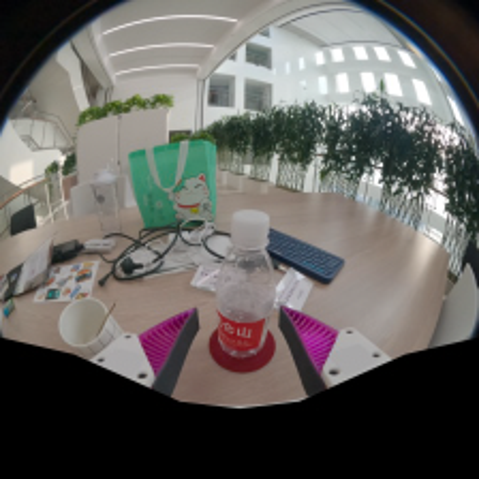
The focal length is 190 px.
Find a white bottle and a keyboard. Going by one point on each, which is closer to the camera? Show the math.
White bottle: pixel (244, 287), depth ≈ 14.3 cm
Keyboard: pixel (319, 266), depth ≈ 36.9 cm
Comparison: 14.3 < 36.9
Closer to the camera: white bottle
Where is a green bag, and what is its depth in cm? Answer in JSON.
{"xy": [176, 184], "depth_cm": 48.0}
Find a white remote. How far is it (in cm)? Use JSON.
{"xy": [93, 244], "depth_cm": 38.5}
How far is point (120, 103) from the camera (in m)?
1.708
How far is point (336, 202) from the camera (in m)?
1.028
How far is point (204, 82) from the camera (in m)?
5.203
